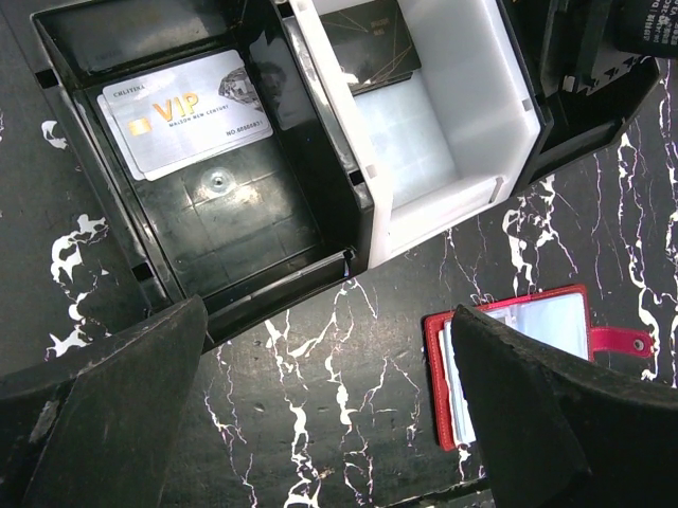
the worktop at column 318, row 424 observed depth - 291 mm
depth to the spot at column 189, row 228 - 260 mm
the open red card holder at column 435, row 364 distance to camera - 311 mm
